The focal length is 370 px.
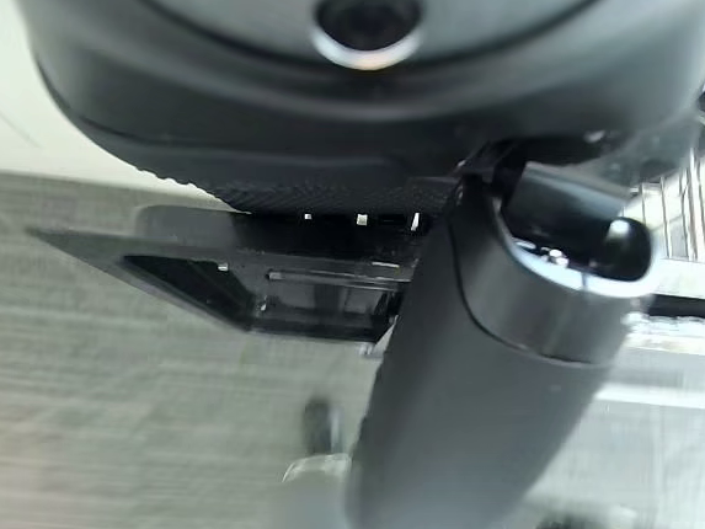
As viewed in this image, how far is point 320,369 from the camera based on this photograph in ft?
2.059

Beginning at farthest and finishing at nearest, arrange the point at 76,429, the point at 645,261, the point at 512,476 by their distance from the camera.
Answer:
the point at 76,429 → the point at 512,476 → the point at 645,261

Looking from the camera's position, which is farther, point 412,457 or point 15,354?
point 15,354

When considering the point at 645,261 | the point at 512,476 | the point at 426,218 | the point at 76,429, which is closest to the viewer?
the point at 645,261

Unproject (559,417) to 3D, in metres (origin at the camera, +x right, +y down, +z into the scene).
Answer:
(0.033, 0.024, 0.058)

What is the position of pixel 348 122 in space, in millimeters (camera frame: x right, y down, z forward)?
(0, -19, 52)

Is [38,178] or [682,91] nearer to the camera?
[682,91]

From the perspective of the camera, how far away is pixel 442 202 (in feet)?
0.273

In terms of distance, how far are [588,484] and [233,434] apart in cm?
62.7

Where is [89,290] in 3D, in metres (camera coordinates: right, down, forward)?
(-0.432, 0.044, 0.624)

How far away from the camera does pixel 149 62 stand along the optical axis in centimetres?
4.7

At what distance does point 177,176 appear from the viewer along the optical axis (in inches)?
2.68

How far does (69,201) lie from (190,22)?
0.753m

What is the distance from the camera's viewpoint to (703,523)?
2.101ft

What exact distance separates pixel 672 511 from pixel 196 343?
0.906m

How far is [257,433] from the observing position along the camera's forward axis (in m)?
0.605

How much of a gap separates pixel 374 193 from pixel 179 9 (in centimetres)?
5.4

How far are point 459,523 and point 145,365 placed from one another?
0.658m

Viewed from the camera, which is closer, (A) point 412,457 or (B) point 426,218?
(A) point 412,457

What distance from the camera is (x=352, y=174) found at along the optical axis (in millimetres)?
63

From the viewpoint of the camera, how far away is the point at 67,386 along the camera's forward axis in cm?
59.9

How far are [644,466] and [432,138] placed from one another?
0.878 m

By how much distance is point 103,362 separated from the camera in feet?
2.002
